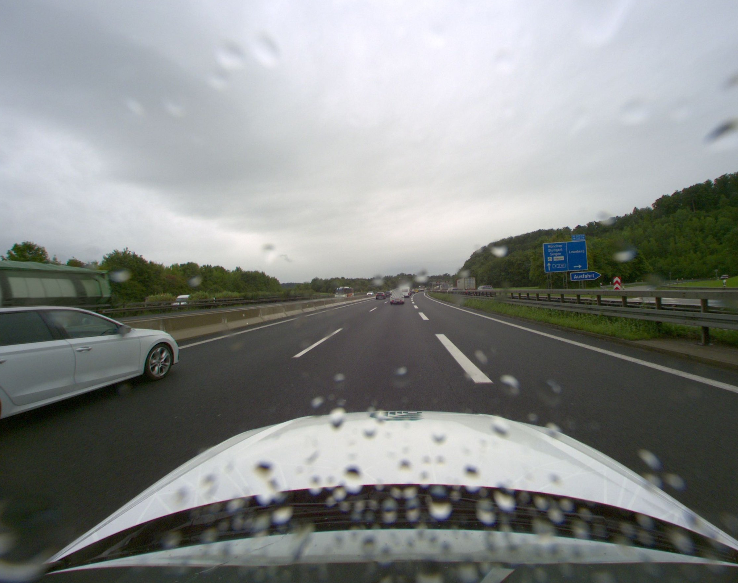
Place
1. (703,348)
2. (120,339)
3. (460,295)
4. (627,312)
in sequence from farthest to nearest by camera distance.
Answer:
(460,295) > (627,312) > (703,348) > (120,339)

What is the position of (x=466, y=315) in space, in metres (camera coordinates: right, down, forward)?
(6.15, 1.47, 19.57)

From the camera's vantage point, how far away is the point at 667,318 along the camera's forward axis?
25.1 ft

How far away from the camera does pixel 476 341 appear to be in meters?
9.32

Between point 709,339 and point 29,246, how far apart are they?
76.3 m

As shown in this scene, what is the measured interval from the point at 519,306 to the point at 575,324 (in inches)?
292

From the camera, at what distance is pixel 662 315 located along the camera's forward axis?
7.84m

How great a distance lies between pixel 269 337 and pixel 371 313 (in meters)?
12.6

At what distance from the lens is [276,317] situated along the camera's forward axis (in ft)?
63.9

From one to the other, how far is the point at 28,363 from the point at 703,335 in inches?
486

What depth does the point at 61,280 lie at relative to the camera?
53.0 ft

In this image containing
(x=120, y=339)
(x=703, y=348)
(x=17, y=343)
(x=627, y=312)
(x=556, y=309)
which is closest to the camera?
(x=17, y=343)

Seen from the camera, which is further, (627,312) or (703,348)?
(627,312)

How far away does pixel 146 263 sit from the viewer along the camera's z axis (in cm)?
6768

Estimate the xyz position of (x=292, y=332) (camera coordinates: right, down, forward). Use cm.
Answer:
(-302, 162, 1315)

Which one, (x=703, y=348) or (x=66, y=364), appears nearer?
(x=66, y=364)

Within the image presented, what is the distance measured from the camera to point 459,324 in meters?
14.1

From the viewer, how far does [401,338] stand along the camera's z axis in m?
10.3

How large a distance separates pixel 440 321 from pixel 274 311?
10054 mm

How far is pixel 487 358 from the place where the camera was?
692 centimetres

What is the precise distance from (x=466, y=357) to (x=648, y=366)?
3453mm

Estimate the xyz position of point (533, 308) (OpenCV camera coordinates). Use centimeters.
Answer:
(833, 83, 1547)

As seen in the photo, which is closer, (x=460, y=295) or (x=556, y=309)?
(x=556, y=309)
